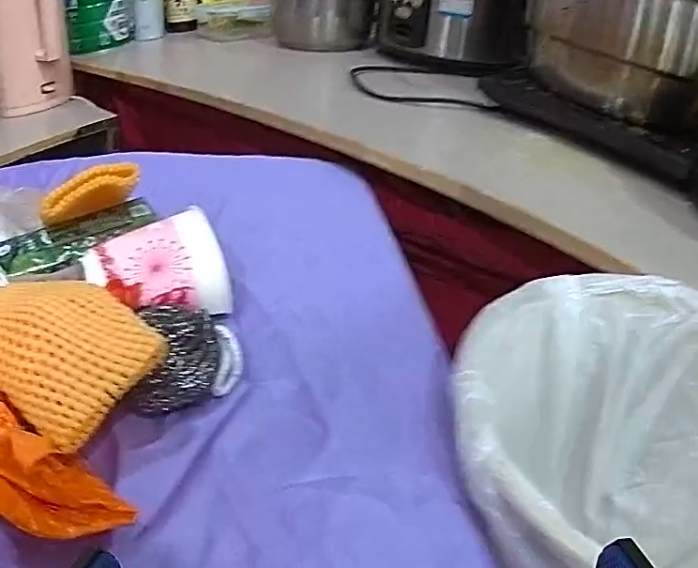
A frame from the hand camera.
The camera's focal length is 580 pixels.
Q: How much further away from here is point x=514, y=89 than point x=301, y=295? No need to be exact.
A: 0.25 metres, approximately.
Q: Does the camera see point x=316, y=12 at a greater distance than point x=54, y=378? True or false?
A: True
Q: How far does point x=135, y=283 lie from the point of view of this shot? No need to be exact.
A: Around 0.33 metres.
